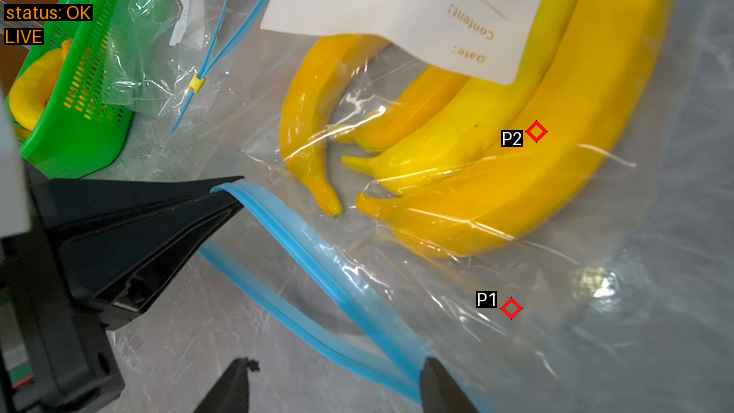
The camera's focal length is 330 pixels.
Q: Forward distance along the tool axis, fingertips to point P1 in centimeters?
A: 5.1cm
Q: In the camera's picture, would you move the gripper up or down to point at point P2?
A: up
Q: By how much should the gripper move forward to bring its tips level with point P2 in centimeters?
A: 8.1cm
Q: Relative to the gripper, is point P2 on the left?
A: no
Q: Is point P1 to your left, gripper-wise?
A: no
